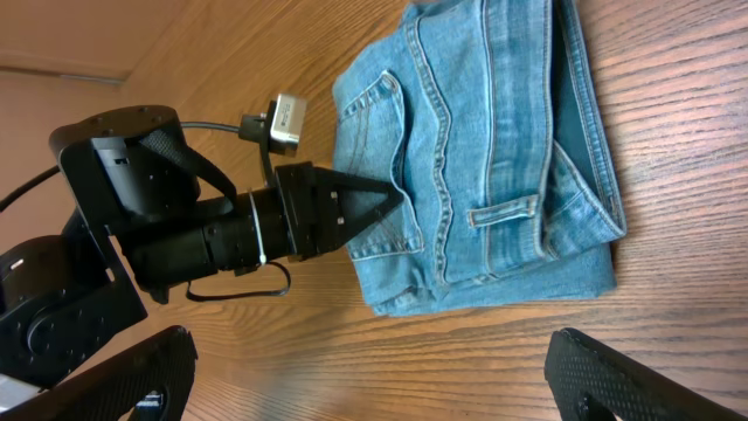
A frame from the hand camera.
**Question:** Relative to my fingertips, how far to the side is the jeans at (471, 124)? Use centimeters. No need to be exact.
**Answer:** Right by 7 cm

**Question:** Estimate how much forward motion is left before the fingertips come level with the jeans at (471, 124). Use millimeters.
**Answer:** 188 mm

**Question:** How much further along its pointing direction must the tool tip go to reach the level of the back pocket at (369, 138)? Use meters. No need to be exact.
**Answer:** 0.25 m

